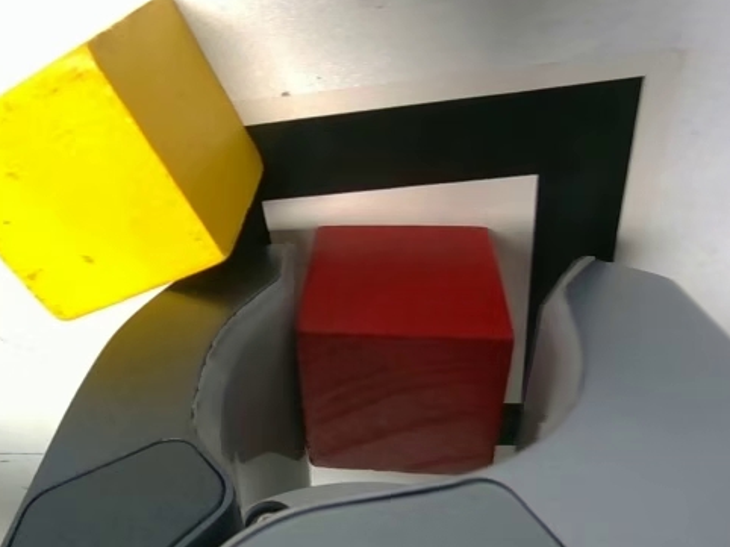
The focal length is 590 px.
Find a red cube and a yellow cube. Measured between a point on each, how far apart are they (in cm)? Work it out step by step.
Red cube: pixel (403, 344), depth ≈ 10.9 cm
Yellow cube: pixel (91, 161), depth ≈ 9.6 cm
Gap across the image ≈ 6.1 cm
Depth gap = 10.9 - 9.6 = 1.3 cm
Straight-line distance = √(gap across the image² + depth gap²) = √(6.1² + 1.3²) = 6.2 cm
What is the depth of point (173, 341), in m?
0.093
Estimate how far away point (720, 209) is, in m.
0.125
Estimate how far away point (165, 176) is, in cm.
9.6
